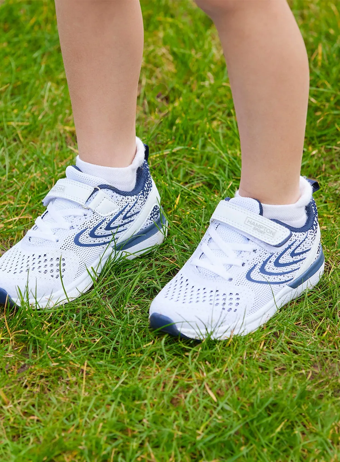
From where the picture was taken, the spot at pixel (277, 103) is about 25 in away.
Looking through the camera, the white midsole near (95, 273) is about 28 in away.
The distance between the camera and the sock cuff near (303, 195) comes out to 27 in.
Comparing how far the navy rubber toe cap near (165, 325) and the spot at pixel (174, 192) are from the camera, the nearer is the navy rubber toe cap near (165, 325).
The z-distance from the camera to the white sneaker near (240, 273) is 27 in.
